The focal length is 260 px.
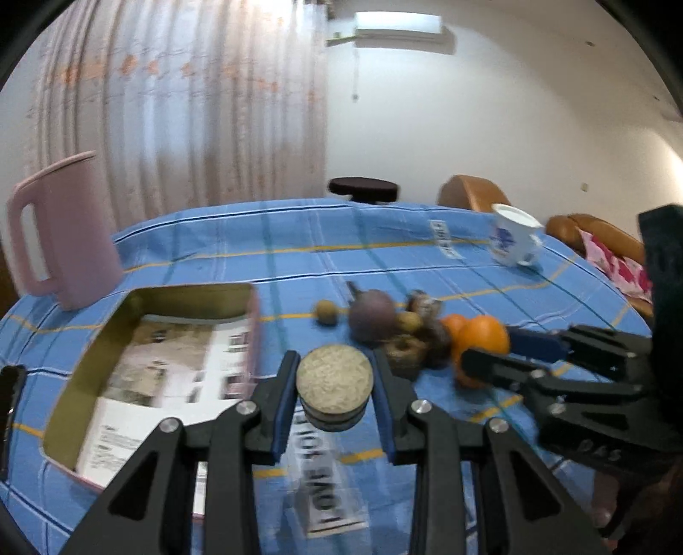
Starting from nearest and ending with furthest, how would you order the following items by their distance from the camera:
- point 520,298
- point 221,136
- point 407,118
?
point 520,298, point 221,136, point 407,118

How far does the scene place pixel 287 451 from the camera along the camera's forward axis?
0.479 feet

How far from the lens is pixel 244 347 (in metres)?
0.220

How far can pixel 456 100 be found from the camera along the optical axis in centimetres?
176.1

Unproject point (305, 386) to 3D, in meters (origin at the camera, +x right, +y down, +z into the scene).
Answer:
(-0.012, 0.038, 0.100)

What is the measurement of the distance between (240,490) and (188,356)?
0.197 metres

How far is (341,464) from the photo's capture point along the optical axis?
0.459 ft

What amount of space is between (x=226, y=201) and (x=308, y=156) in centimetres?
112.2

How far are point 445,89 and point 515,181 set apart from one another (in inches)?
44.69

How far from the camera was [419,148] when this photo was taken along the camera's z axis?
213.6 centimetres

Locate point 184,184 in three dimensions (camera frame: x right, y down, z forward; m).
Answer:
(-0.714, -0.515, 1.019)

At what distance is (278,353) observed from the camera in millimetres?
224

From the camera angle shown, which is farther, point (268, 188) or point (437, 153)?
point (437, 153)

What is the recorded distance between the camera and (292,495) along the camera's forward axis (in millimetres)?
119

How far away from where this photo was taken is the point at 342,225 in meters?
0.425

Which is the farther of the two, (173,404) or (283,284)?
(283,284)

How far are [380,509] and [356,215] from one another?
41.1cm

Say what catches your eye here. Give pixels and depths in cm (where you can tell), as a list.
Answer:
- small yellowish fruit (327, 311): 25.4 cm
- halved brown fruit (335, 382): 10.1 cm
- pink pitcher (60, 238)
- open pink tin (171, 367): 19.4 cm
